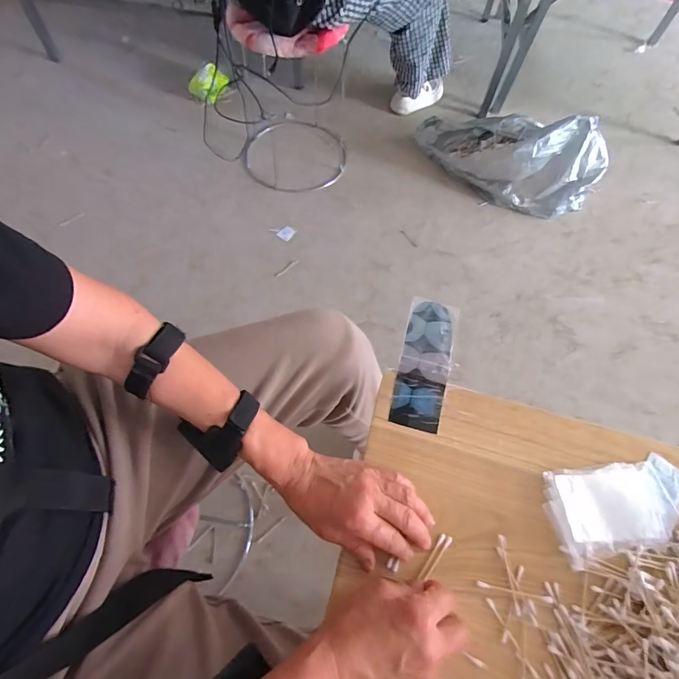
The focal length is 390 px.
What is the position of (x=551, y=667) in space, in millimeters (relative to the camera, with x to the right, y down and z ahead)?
(199, 308, 370)

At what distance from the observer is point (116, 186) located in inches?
47.95

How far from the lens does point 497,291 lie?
1.17 metres

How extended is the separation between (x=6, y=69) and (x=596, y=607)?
220.4cm

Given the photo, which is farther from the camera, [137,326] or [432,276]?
[432,276]

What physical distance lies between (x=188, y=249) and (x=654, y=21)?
220.2 centimetres

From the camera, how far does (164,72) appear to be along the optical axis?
147.5cm

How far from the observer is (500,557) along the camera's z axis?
0.41 m

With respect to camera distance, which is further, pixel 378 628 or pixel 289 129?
pixel 289 129

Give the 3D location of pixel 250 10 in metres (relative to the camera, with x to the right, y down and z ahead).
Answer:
(-0.205, -0.757, 0.906)

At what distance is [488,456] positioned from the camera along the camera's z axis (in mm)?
460

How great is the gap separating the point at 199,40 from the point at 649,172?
1.69 m

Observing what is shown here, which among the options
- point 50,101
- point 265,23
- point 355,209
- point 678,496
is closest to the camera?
point 678,496

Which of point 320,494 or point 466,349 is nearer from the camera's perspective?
point 320,494

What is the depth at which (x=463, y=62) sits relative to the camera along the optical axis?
1.64 meters

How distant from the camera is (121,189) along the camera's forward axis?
3.993ft

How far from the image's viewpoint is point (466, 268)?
119.8cm

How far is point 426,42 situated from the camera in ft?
4.15

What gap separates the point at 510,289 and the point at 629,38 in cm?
157.3

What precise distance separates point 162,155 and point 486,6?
1.59 m

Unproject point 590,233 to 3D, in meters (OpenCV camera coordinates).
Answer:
(0.829, -0.351, 1.301)

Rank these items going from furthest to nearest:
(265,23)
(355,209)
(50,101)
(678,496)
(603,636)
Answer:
1. (50,101)
2. (355,209)
3. (265,23)
4. (678,496)
5. (603,636)

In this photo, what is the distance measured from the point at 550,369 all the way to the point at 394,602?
92.7 centimetres
